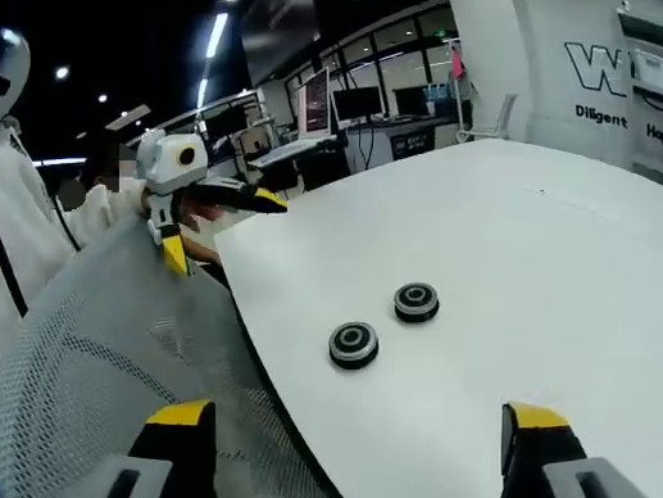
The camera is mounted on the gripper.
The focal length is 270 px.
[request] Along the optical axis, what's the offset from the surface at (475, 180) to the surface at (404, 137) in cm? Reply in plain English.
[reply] The surface at (404, 137) is farther by 158.0 centimetres.
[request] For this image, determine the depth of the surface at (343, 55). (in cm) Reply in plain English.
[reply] The camera is 403.8 centimetres from the surface at (343, 55).
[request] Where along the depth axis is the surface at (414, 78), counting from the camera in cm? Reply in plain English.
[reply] Estimated at 321.1 centimetres.
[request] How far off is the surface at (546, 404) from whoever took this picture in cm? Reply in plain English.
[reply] 12.9 centimetres from the camera.
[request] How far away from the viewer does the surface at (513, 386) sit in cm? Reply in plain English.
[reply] The surface at (513, 386) sits about 15.5 centimetres away.
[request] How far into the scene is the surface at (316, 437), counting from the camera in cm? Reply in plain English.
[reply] The camera is 16.7 centimetres from the surface at (316, 437).
